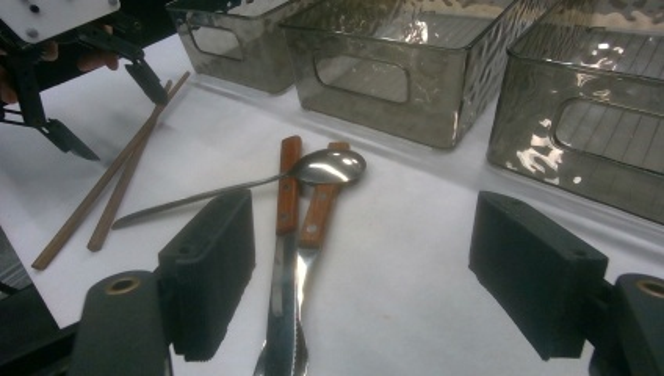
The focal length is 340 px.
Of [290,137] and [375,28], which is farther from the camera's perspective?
[375,28]

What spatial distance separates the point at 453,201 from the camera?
0.704ft

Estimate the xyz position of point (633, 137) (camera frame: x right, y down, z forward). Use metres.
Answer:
(0.183, -0.031, 0.205)

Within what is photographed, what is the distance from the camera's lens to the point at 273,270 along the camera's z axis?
0.608ft

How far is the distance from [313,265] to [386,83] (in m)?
0.136

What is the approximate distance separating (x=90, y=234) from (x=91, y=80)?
30.1 centimetres

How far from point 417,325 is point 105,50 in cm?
31.0

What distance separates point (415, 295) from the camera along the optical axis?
0.174m

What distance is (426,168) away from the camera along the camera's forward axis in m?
0.239

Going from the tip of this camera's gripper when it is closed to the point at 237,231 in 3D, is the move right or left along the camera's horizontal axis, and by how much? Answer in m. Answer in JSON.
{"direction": "left", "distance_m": 0.032}

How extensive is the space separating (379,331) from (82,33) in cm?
30.0

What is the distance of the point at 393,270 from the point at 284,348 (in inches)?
2.75

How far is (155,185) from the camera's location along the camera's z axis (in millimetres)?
268

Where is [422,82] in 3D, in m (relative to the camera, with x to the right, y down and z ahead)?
(0.058, -0.068, 0.219)

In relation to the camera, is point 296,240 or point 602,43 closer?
point 296,240

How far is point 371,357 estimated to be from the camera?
0.155 metres

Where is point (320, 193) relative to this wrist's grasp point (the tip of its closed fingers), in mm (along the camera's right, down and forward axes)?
(-16, -3, 106)

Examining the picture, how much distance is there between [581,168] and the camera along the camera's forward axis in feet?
0.618

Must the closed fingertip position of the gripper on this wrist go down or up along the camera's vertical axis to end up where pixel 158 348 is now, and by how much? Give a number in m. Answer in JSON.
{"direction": "down", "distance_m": 0.016}

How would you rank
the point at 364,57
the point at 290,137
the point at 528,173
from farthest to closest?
the point at 290,137, the point at 364,57, the point at 528,173

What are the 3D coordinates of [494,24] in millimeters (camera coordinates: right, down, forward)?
(103, -103, 213)

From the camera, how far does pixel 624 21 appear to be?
334 millimetres

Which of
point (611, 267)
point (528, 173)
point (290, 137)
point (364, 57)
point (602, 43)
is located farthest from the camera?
point (602, 43)

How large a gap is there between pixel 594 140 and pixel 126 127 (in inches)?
15.58

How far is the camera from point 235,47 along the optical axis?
0.333 metres

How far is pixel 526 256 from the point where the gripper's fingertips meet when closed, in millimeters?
51

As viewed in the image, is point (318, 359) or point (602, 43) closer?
point (318, 359)
